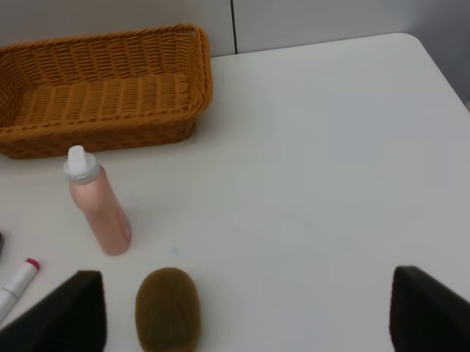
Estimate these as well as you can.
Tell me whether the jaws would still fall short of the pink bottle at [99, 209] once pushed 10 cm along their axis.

Yes

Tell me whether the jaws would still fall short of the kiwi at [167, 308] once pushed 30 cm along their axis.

No

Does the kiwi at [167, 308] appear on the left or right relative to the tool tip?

Left

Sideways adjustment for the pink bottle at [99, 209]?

121 mm left

